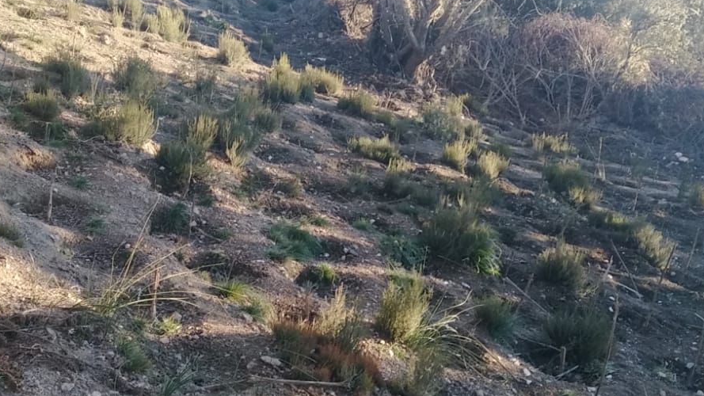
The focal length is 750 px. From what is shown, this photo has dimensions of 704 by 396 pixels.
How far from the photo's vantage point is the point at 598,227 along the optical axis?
10.2 meters

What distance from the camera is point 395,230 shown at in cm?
825

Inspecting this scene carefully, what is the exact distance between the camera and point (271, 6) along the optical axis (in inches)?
836

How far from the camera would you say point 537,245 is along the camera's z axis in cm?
911

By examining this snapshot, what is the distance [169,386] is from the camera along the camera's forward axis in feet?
13.8

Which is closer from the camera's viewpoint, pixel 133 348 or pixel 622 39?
pixel 133 348

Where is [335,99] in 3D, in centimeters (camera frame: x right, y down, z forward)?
(-32, -173, 1333)

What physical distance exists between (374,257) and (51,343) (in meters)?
3.74

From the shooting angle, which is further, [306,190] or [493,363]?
[306,190]

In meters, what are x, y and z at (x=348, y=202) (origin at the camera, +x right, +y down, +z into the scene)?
(-0.06, 0.05, 8.84)

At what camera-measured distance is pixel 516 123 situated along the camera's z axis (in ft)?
50.1

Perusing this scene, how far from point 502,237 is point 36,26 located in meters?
7.24

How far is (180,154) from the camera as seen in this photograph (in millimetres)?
7578

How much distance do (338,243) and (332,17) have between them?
12.4 meters

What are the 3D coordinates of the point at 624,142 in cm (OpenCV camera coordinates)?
(519, -106, 1516)

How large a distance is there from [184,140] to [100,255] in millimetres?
2889

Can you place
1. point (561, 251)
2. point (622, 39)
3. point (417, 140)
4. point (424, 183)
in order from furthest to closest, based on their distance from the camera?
point (622, 39), point (417, 140), point (424, 183), point (561, 251)

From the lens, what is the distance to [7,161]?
636 cm

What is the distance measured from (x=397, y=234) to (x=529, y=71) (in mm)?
9235

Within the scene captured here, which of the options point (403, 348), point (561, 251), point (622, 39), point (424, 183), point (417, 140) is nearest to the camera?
point (403, 348)

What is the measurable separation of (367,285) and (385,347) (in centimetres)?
115

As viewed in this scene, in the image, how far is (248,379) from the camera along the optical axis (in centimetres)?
458
